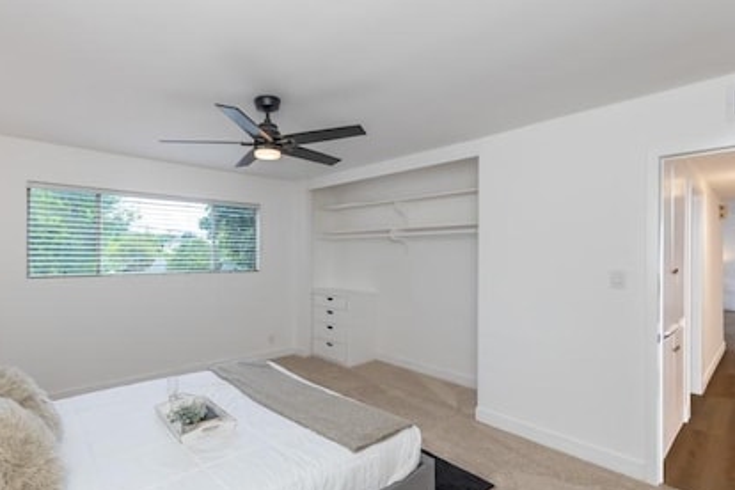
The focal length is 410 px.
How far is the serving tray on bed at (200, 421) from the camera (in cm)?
194.5
